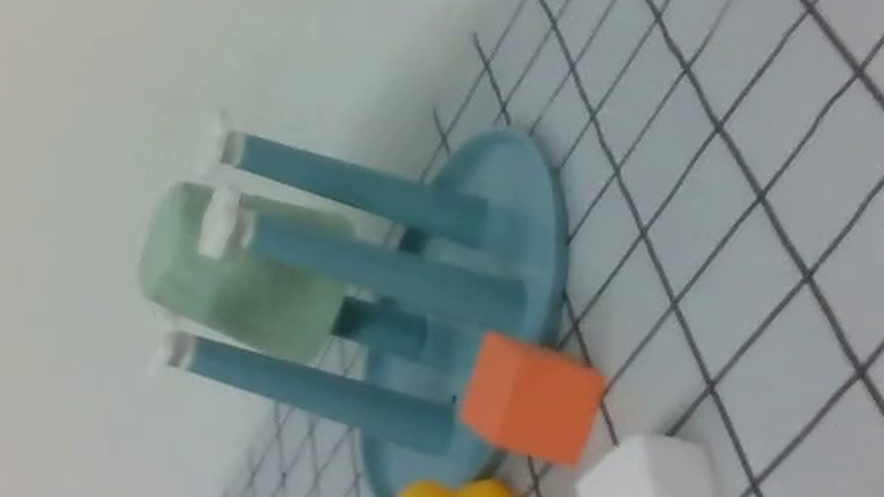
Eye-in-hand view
Confirm or deny: the orange block @ x=533, y=403 is wider than 1.8 centimetres. Reply YES or NO. -> YES
What's the depth of the orange block @ x=533, y=403 in this frame? A rough figure will do. Reply in plain English. -> The distance from the camera to the orange block @ x=533, y=403 is 39 centimetres.
